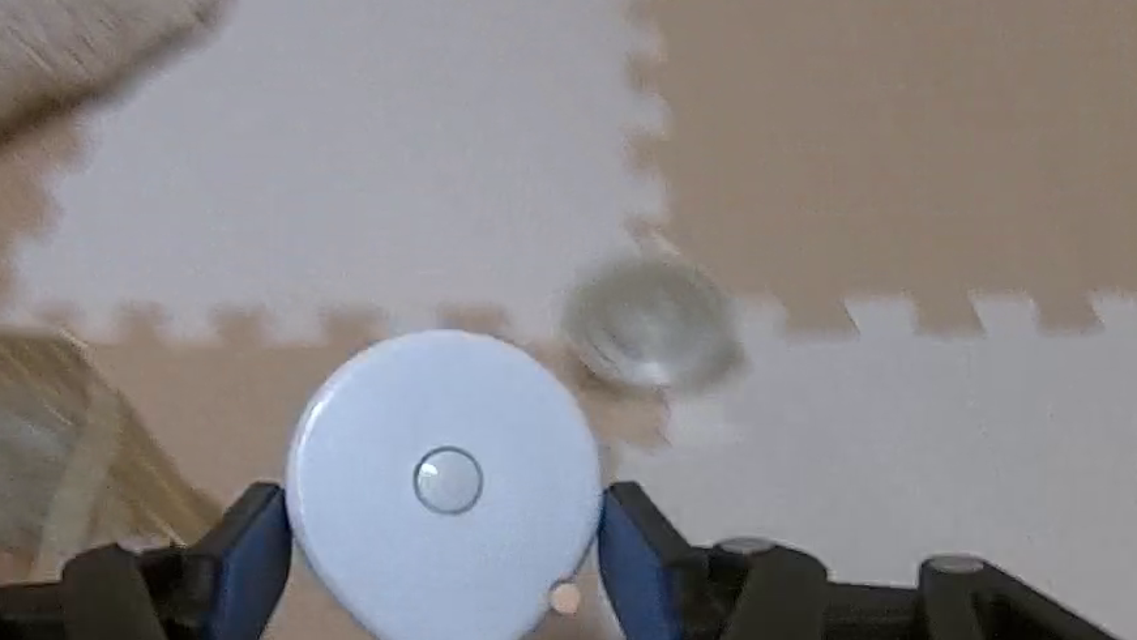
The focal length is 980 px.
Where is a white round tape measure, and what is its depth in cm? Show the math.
Pixel: (441, 468)
Endpoints: (336, 598), (555, 379)
Size in the image = √((555 − 336)² + (598 − 379)²) = 310 px
Physical size ≈ 4.4 cm
Depth = focal length × physical size / size in the image = 980 × 4.4 / 310 = 13.9 cm
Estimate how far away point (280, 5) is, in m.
0.52
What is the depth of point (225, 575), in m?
0.11
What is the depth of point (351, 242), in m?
0.40
